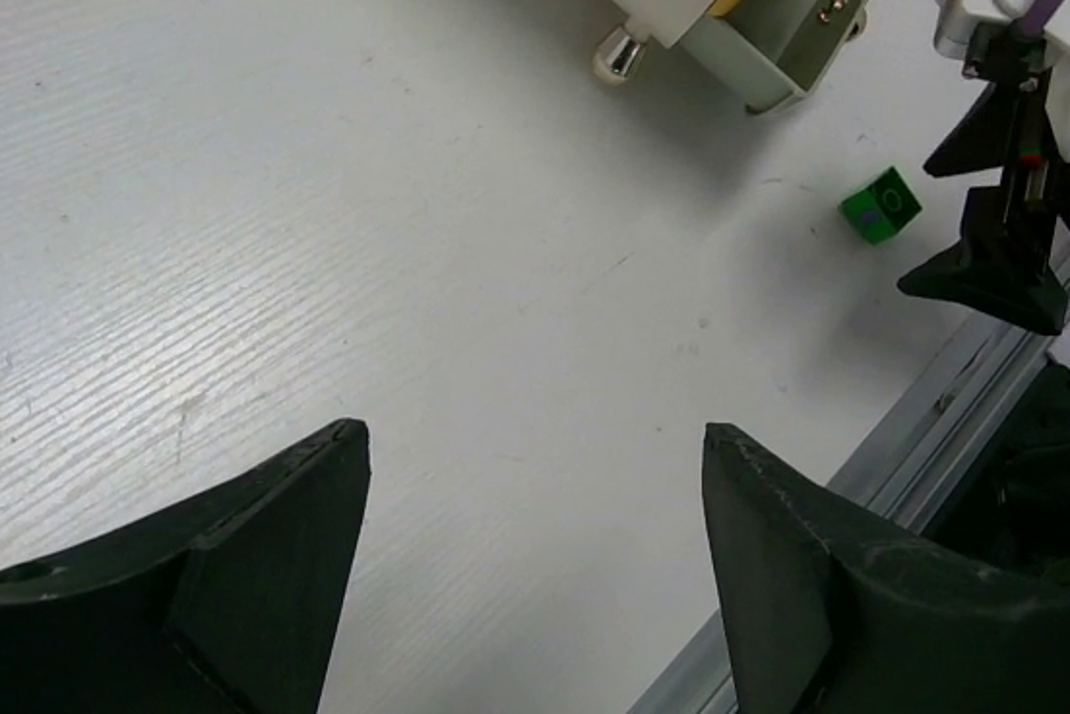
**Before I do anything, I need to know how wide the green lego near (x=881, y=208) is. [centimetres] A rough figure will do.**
4

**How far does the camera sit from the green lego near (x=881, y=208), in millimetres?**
433

